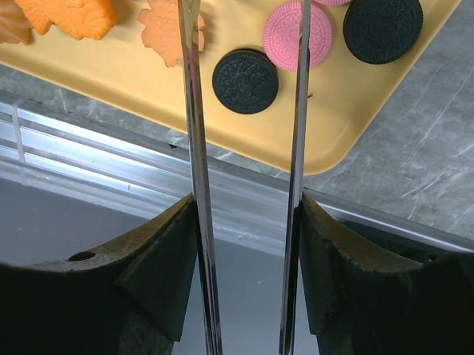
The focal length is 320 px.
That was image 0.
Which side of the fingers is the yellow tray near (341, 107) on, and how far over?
6.6 centimetres to the right.
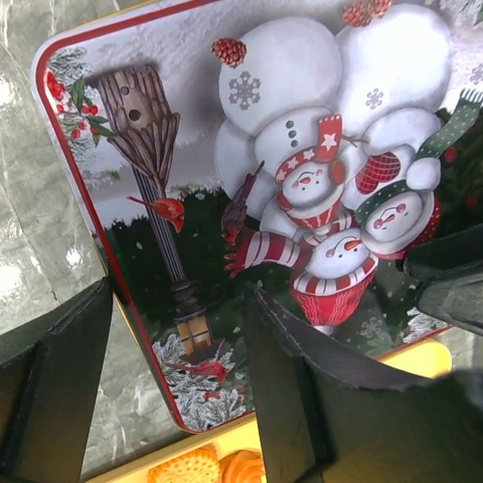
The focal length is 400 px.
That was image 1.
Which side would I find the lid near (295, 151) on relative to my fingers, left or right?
Right.
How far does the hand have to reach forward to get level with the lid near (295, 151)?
~3.2 centimetres.
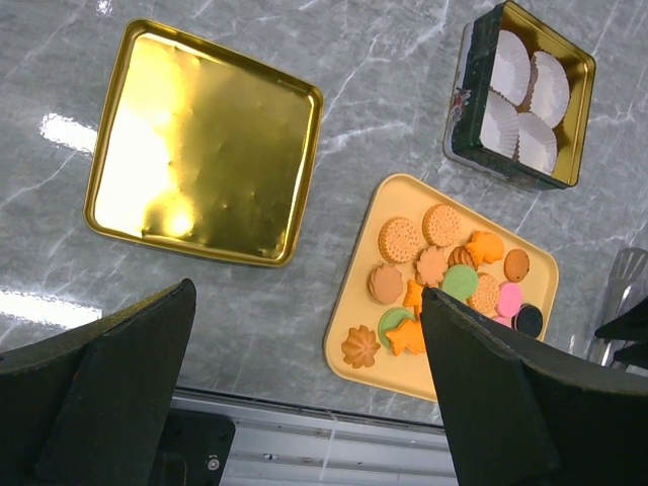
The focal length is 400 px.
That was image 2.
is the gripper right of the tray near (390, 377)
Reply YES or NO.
NO.
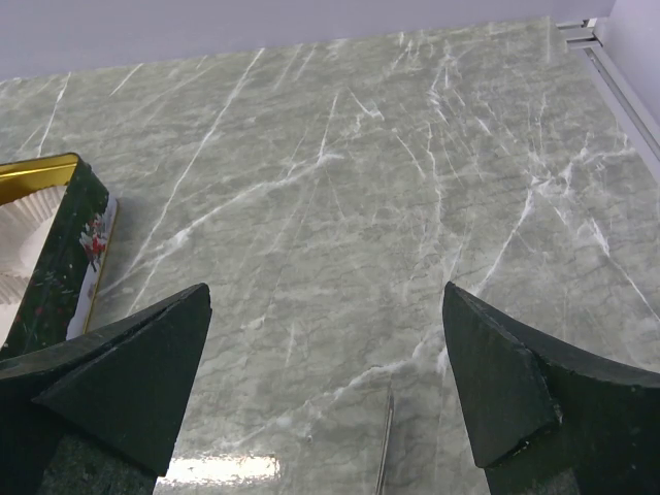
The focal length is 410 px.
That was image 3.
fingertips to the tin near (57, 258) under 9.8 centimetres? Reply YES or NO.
NO.
